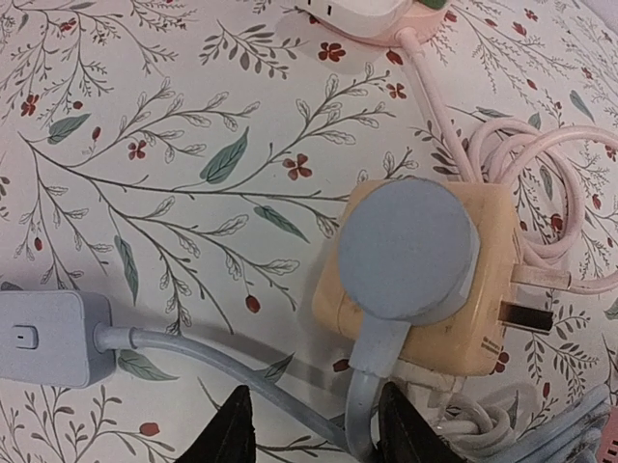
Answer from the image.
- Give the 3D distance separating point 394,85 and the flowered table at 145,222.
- Roughly 155 millimetres
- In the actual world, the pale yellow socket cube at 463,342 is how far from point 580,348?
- Roughly 161 millimetres
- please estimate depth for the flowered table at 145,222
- Roughly 149 millimetres
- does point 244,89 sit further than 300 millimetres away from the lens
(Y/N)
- N
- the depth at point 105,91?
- Roughly 163 millimetres
